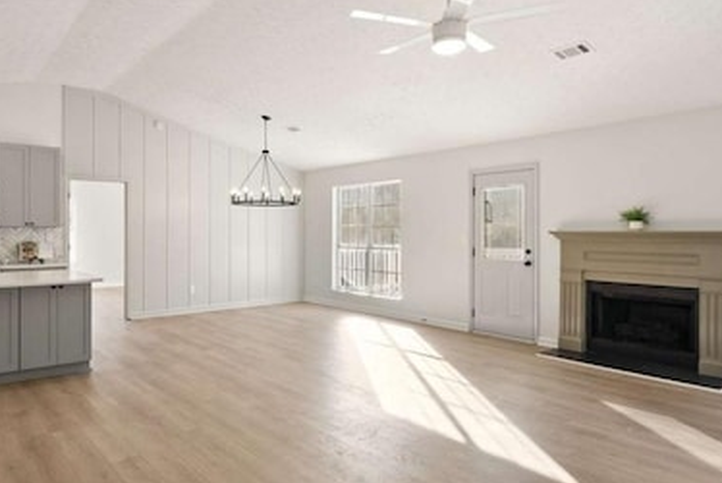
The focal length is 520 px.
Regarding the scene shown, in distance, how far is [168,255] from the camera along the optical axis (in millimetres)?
7946

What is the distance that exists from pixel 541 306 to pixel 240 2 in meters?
4.68

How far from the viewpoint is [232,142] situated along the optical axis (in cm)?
855

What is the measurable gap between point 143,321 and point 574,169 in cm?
599

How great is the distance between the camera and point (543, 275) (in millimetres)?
6457

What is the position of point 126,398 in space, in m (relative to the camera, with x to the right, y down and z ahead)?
(-1.86, 1.24, 3.92)

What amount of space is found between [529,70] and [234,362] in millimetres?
3887

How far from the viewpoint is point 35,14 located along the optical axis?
3.99m

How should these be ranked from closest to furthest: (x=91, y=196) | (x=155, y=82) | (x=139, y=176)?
1. (x=155, y=82)
2. (x=139, y=176)
3. (x=91, y=196)

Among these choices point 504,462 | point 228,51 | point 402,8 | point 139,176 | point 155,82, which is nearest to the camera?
point 504,462

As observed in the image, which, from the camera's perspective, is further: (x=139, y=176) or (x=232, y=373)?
(x=139, y=176)

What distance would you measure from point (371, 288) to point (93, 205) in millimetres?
6959

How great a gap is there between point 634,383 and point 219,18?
4881 millimetres

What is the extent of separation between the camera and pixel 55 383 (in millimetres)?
4223

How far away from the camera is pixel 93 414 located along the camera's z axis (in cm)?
354

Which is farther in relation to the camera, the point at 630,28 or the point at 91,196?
the point at 91,196

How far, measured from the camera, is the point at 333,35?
4.64 m

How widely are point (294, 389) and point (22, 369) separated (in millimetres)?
2359

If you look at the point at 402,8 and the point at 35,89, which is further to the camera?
the point at 35,89

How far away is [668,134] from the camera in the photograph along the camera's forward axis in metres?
5.52

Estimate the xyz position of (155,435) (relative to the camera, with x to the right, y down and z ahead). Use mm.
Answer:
(-1336, 1251, 3219)

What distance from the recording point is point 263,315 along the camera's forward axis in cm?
800

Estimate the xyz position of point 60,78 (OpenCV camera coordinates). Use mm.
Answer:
(-3836, -2074, 6290)
